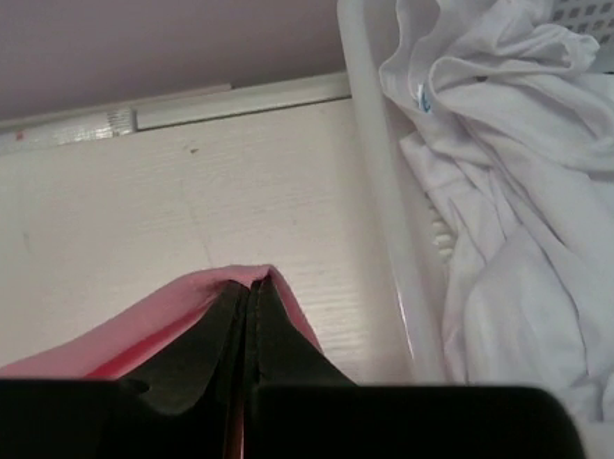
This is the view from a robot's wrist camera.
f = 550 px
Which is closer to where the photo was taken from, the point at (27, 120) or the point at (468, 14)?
Closer: the point at (468, 14)

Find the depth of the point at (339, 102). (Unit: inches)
Maybe 15.7 inches.

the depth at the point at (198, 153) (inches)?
That's 15.3 inches.

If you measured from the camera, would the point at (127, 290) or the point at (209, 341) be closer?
The point at (209, 341) is nearer.

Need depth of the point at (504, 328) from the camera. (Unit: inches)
11.8 inches.

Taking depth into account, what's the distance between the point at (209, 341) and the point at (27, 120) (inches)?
That's roughly 15.2 inches.

